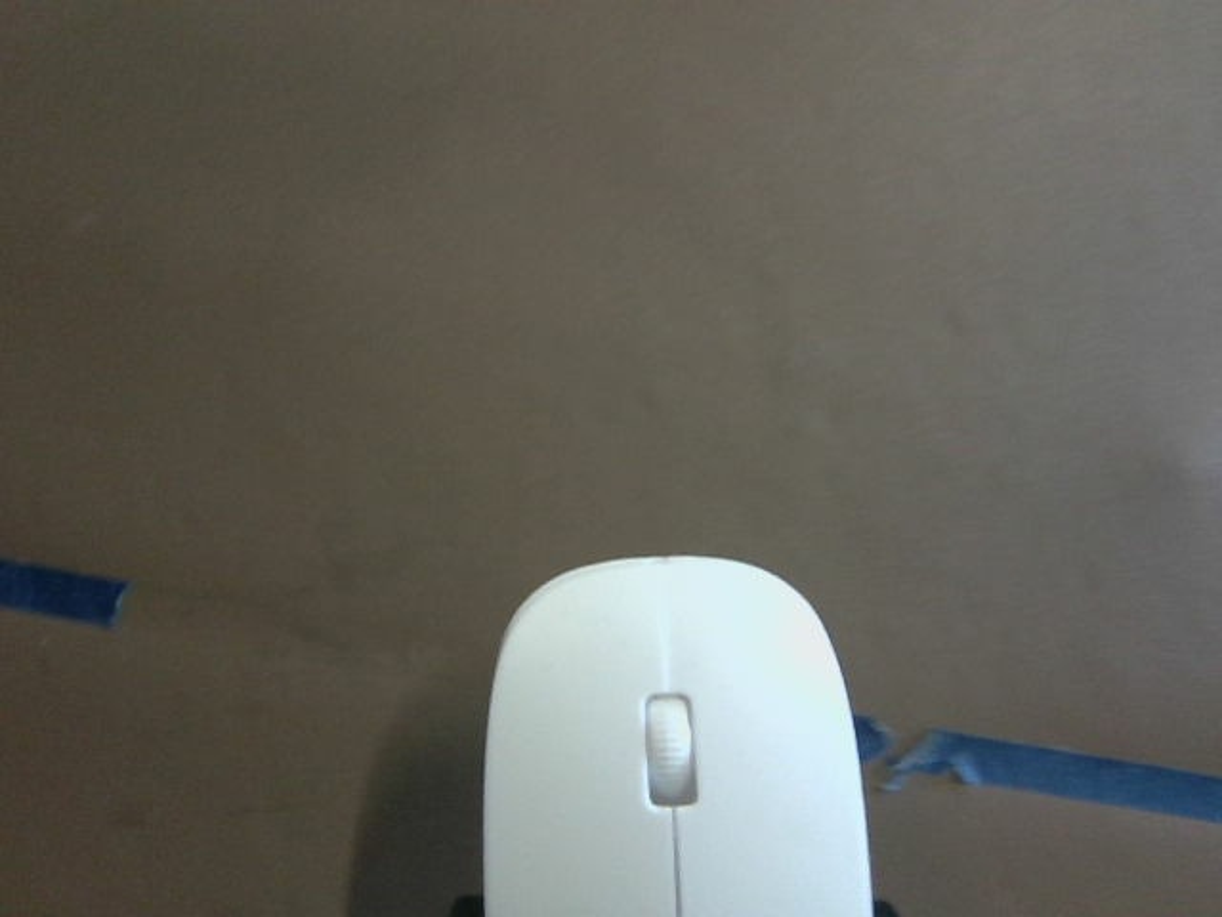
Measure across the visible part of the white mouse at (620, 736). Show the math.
Actual size ~ 4.9 cm
Edge pixels: (487, 736), (852, 736)
Size in pixels = 852 - 487 = 365 px
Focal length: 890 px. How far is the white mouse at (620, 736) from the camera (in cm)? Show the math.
Distance = focal length * actual size / size in pixels = 890 * 4.9 / 365 = 11.9 cm
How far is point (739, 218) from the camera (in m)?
0.191
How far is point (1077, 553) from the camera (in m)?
0.192
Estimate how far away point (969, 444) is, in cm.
19.2
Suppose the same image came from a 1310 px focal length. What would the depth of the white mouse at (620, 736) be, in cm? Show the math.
Distance = focal length * actual size / size in pixels = 1310 * 4.9 / 365 = 17.6 cm
